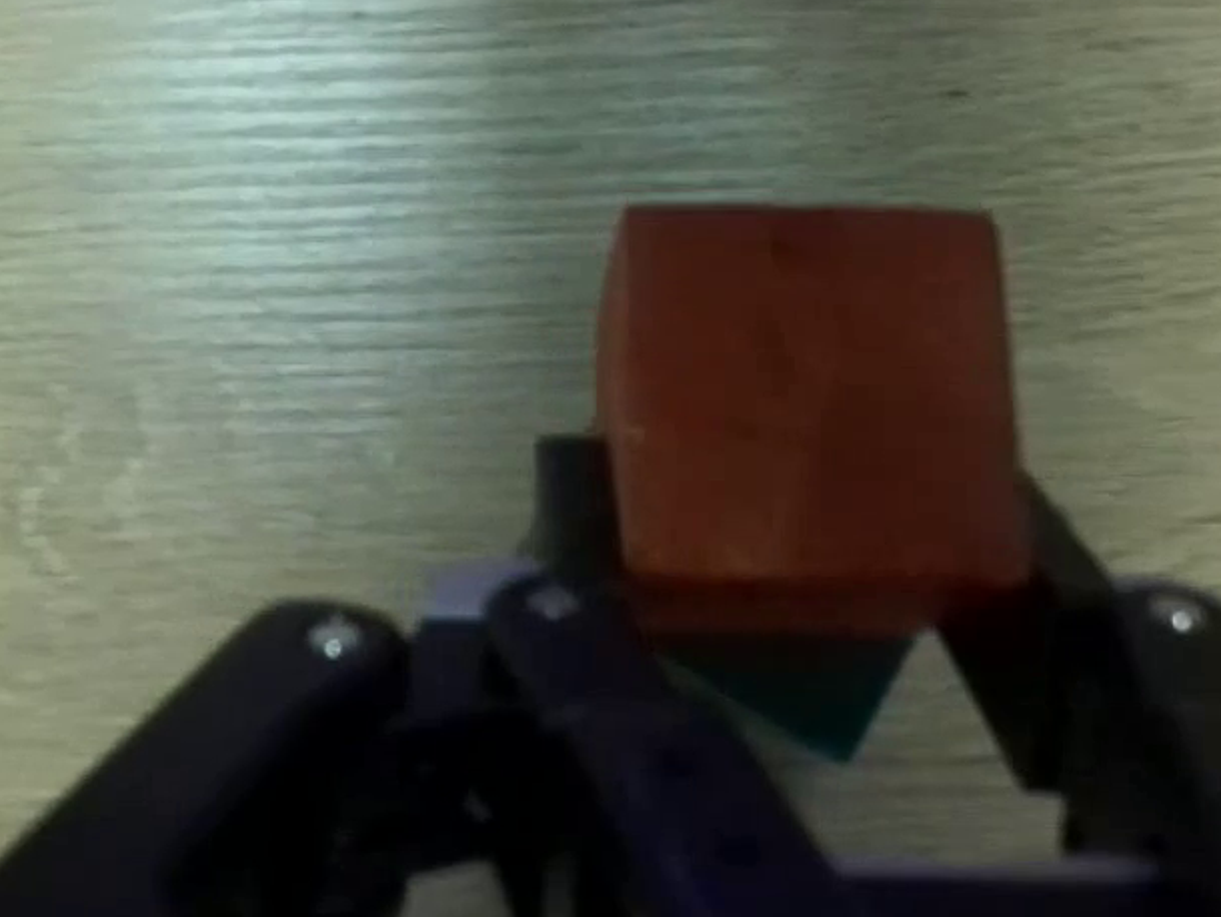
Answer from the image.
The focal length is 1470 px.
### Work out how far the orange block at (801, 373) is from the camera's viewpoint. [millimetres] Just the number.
147

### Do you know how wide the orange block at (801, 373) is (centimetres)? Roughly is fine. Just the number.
4

